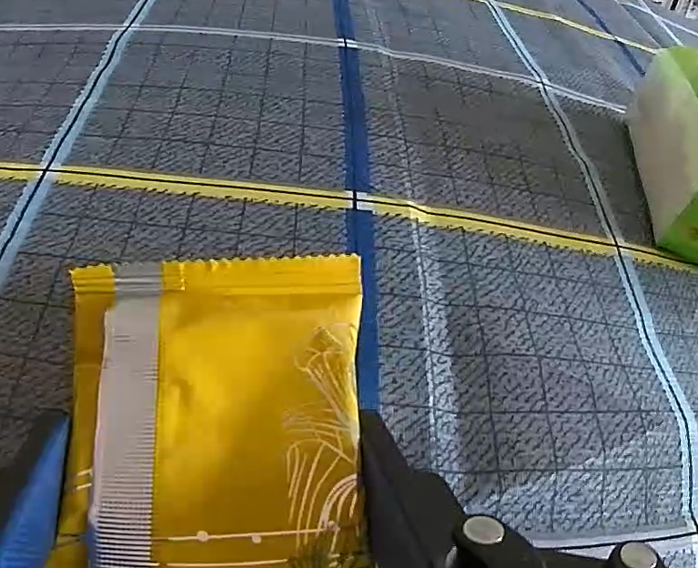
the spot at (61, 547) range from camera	8.1 centimeters
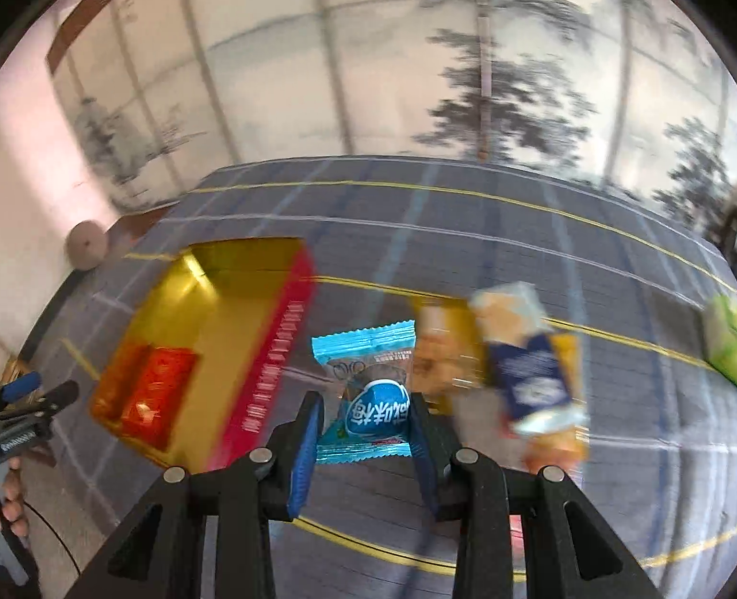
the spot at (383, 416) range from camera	9.7 centimeters
